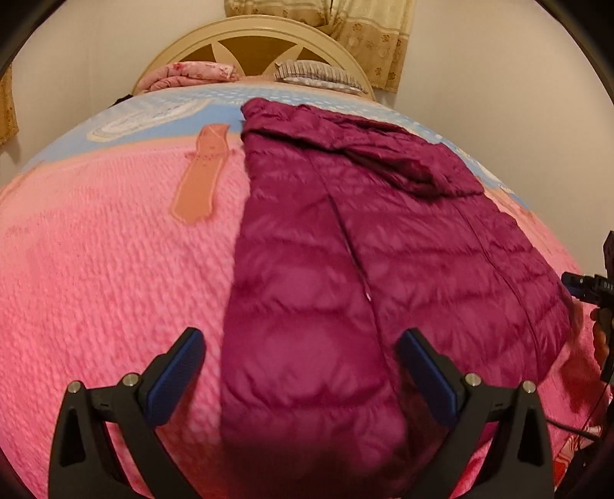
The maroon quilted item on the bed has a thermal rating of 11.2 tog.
1. Determine the distance from the spot at pixel (170,105) to the pink folded blanket @ (184,75). Use a full sentence.
The segment joining the spot at pixel (170,105) and the pink folded blanket @ (184,75) has a length of 0.651 m.
2. Would you say the spot at pixel (376,295) is behind the striped pillow @ (318,75), depth-wise, from the camera's view? Yes or no?
no
3. Where along the depth axis is the pink folded blanket @ (184,75), counting from the camera? Tell me briefly.
The depth of the pink folded blanket @ (184,75) is 0.773 m.
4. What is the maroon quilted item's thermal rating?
The maroon quilted item's thermal rating is 11.2 tog.
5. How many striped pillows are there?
One.
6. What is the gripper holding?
The gripper isn't holding anything.
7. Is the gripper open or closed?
It's open.
